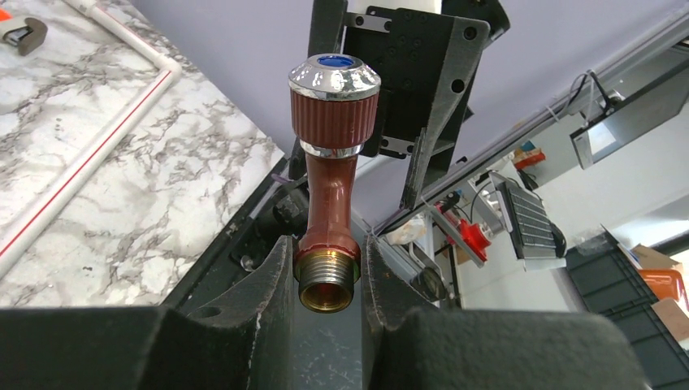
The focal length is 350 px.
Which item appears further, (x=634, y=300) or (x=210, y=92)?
(x=634, y=300)

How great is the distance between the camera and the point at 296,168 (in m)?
0.199

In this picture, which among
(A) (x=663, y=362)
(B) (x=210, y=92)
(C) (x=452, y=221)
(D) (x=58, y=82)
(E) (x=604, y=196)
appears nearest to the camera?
(D) (x=58, y=82)

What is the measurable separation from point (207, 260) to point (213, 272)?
0.022 metres

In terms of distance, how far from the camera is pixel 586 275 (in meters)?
2.431

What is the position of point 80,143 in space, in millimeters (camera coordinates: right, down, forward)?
(-380, -79, 494)

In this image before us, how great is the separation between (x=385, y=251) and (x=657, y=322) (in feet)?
6.764

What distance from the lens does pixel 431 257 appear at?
3.786 ft

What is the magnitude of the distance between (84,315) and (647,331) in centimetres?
274.9

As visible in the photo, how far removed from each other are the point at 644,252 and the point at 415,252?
7.082 feet

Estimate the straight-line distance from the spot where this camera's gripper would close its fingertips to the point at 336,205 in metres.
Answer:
0.016

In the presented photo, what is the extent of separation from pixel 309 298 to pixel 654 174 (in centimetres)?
312.8

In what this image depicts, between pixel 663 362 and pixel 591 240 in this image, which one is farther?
pixel 591 240

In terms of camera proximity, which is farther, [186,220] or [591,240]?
[591,240]

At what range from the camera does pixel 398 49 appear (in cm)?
23.2

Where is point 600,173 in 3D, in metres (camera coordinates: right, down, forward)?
(1.963, -0.199, 2.711)

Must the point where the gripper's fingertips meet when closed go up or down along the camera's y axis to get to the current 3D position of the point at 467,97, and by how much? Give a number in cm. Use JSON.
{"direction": "up", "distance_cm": 8.3}

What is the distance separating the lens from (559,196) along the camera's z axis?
286.7 centimetres

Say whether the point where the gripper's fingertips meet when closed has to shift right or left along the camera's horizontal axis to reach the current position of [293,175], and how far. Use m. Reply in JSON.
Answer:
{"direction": "left", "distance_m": 0.024}

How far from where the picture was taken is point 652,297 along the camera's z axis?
2074 mm

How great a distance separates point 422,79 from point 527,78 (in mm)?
594

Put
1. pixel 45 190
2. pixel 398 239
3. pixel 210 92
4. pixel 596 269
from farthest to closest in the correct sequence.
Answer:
pixel 596 269 > pixel 398 239 > pixel 210 92 > pixel 45 190

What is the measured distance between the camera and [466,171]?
32.02 inches

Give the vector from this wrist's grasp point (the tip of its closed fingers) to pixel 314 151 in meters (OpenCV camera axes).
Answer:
(-0.007, -0.039, 0.001)

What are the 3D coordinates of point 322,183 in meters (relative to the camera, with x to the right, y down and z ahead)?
(-0.011, -0.007, 0.155)

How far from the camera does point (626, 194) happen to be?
8.103 ft

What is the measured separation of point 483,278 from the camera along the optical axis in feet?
9.985
